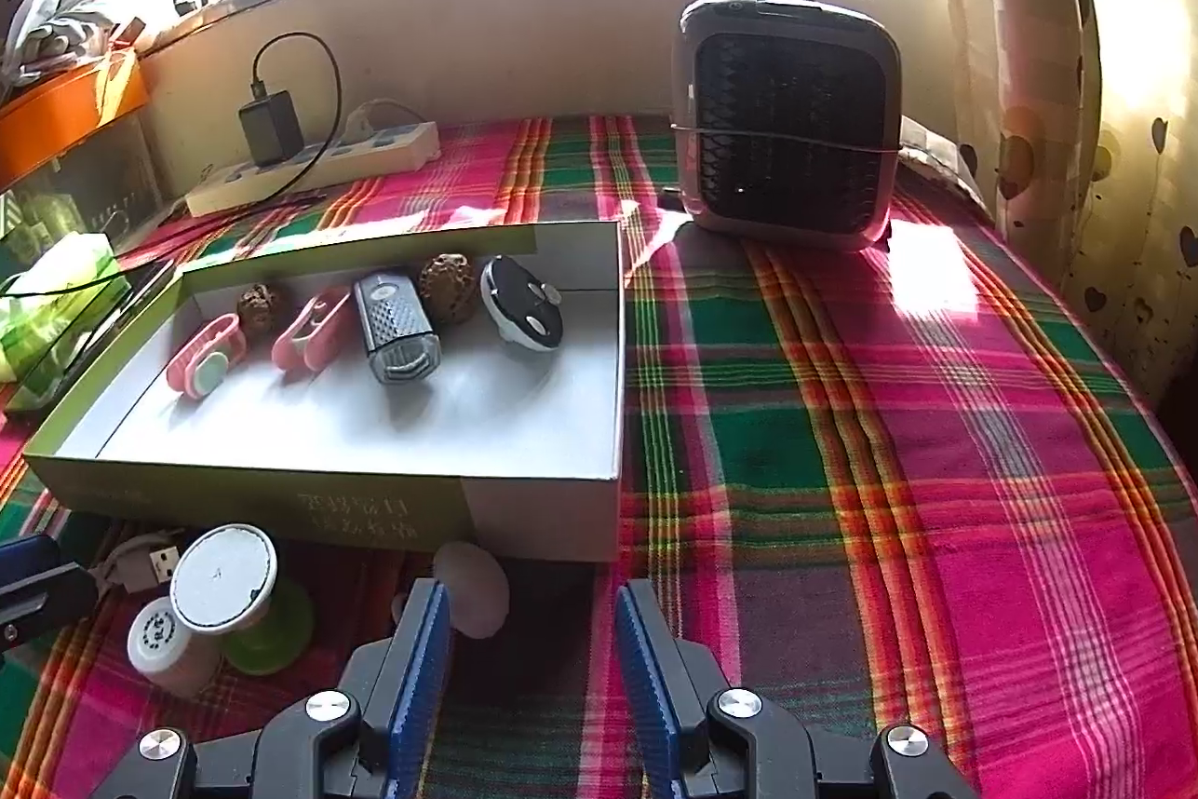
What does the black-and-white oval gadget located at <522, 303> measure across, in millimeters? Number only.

40

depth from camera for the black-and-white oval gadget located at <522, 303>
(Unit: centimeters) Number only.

21.4

